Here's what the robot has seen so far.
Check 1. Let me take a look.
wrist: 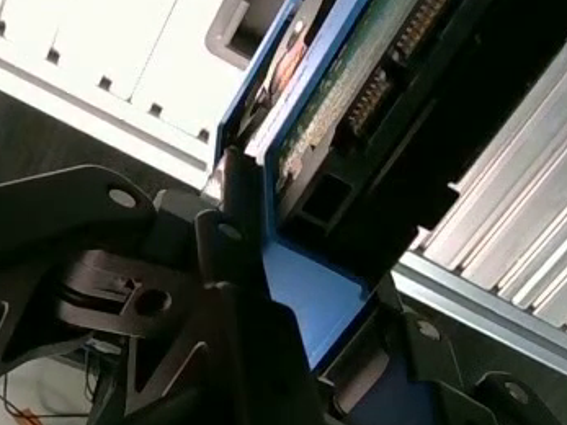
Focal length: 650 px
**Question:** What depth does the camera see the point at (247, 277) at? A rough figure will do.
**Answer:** about 11 centimetres

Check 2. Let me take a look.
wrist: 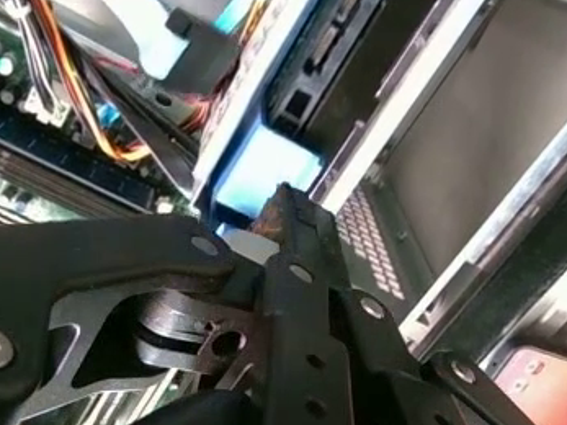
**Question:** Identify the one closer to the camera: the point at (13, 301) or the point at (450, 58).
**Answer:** the point at (13, 301)

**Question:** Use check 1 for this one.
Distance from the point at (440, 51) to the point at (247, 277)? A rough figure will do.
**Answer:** about 5 centimetres

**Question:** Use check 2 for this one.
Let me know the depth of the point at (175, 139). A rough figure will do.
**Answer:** about 27 centimetres

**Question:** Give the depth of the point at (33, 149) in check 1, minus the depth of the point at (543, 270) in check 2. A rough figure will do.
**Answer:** 114 centimetres

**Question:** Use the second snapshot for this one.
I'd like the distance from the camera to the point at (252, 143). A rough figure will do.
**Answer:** about 19 centimetres

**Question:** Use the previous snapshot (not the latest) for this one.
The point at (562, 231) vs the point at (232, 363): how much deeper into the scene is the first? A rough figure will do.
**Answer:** about 45 centimetres

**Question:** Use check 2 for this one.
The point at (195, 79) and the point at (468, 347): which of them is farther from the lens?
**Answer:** the point at (468, 347)

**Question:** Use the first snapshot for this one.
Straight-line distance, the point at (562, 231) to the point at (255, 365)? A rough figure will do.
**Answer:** about 50 centimetres

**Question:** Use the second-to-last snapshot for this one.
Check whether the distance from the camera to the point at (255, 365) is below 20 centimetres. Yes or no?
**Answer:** yes

